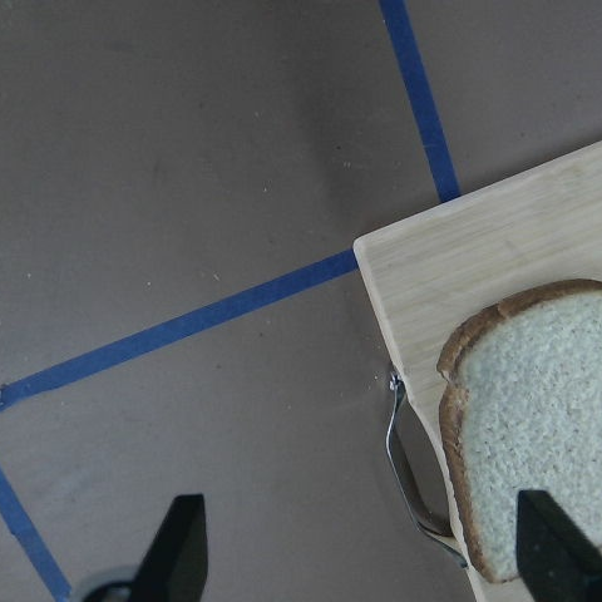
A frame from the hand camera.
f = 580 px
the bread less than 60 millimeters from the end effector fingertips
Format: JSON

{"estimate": false}

